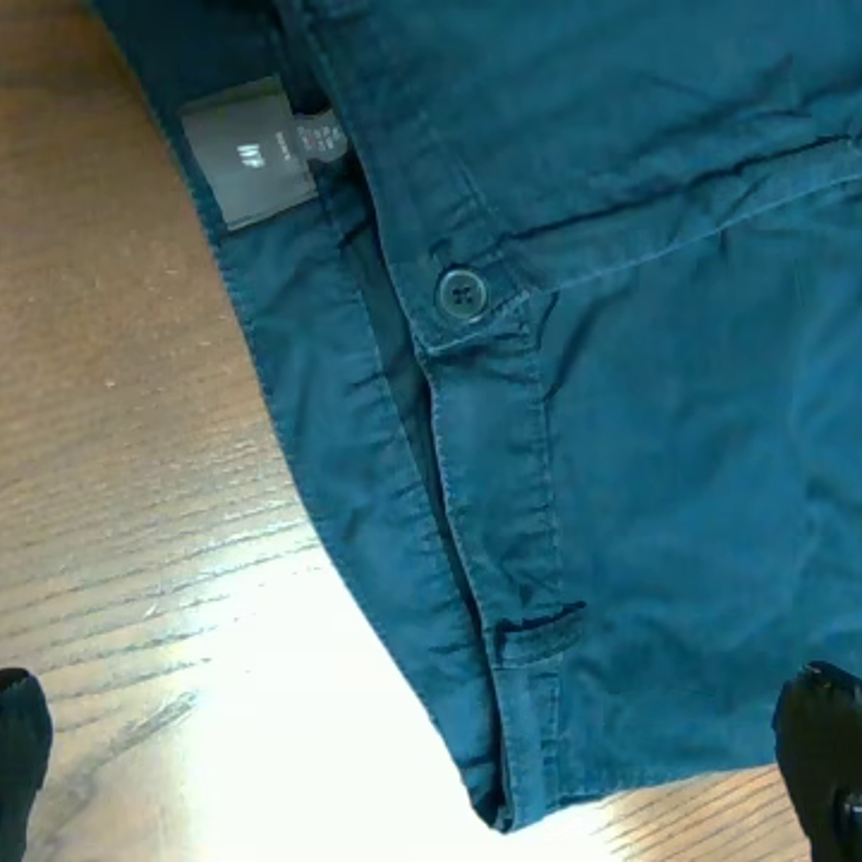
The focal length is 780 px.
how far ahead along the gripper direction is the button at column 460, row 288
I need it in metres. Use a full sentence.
For the fingertips to be even with the button at column 460, row 288, the arm must advance 0.164 metres.
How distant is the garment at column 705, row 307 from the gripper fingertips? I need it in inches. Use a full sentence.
Distance from the claw tips to the garment at column 705, row 307 is estimated at 8.3 inches.
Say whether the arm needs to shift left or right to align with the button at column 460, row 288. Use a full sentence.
To grasp the button at column 460, row 288, the jaws have to slide right.
